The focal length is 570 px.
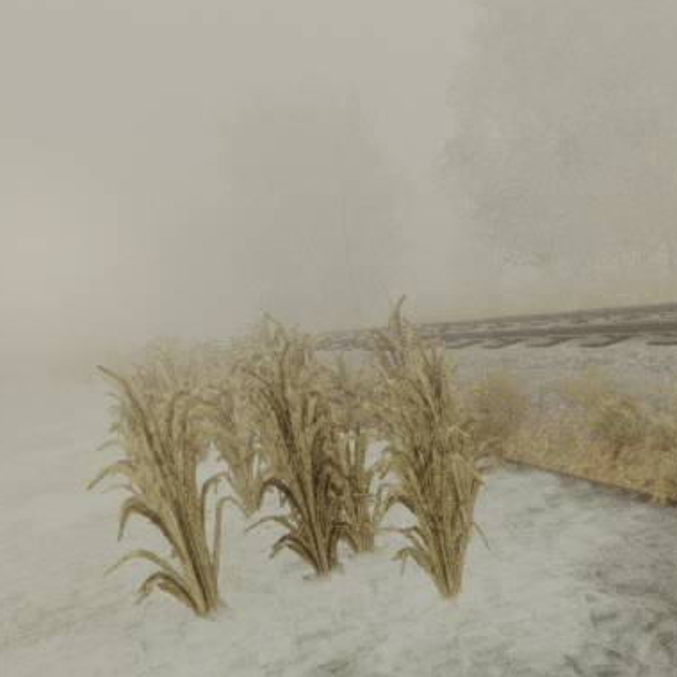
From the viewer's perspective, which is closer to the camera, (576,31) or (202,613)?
(202,613)

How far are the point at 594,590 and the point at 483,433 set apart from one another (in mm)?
2830

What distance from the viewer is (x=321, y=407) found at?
173 inches

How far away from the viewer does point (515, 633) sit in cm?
319

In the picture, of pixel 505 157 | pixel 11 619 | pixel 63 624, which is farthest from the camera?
pixel 505 157

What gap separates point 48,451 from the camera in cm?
1398

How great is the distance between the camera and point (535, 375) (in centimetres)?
682

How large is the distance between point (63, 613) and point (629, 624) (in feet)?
15.1

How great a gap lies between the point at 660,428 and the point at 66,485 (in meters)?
9.33

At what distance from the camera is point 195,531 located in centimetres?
399

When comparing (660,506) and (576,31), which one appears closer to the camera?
(660,506)

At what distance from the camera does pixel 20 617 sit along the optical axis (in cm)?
531

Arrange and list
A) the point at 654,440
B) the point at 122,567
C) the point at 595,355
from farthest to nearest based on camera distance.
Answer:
1. the point at 595,355
2. the point at 122,567
3. the point at 654,440

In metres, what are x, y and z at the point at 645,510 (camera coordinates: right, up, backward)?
(2.36, -1.32, -4.03)

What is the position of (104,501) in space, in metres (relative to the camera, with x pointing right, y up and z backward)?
(-3.27, -2.36, -8.60)

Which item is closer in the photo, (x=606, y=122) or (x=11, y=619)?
(x=11, y=619)

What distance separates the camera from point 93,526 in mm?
7516

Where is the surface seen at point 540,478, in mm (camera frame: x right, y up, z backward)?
(1937, -1338, -5147)

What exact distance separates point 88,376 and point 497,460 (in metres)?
28.4
